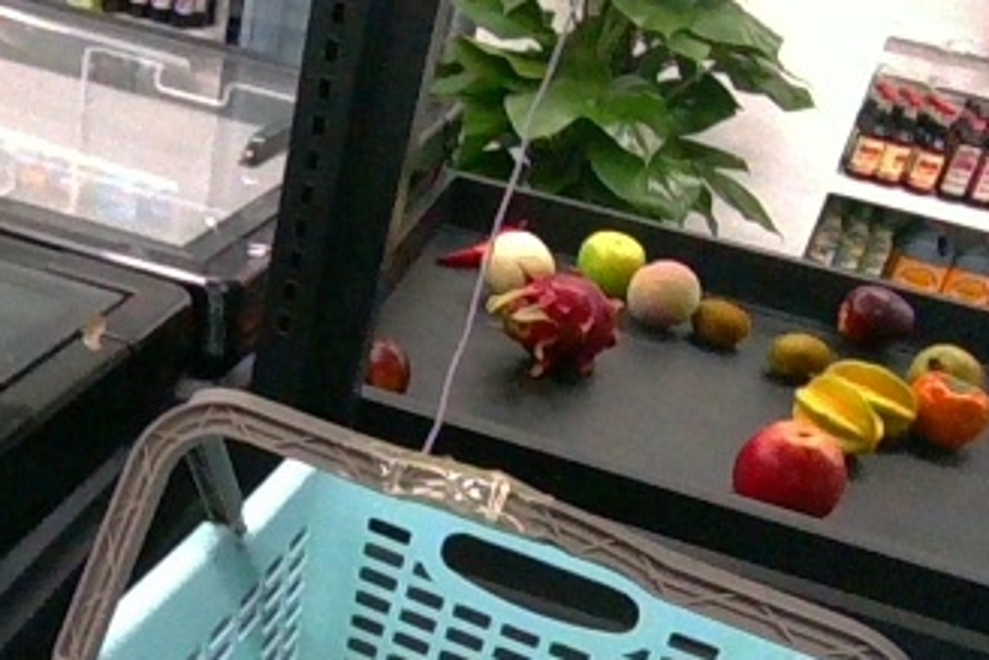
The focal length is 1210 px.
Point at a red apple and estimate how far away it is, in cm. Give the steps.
Pixel: (791, 465)
Edges: (739, 449), (846, 480)
Apparent size = sqrt((846 - 739)**2 + (480 - 449)**2) = 111 px
Real size ~ 9.5 cm
Distance from the camera = focal length * real size / apparent size = 1210 * 9.5 / 111 = 103.6 cm
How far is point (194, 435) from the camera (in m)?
0.434
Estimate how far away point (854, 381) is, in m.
1.285
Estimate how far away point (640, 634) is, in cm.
62.1
